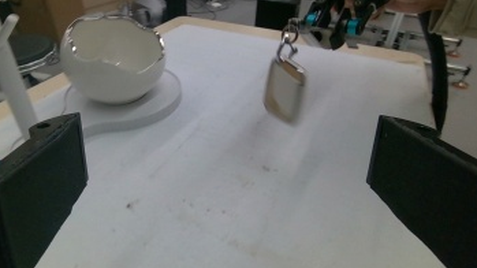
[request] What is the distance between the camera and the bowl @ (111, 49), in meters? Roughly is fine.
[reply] 0.44 meters
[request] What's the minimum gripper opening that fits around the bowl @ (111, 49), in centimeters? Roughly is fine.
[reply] 13 centimeters
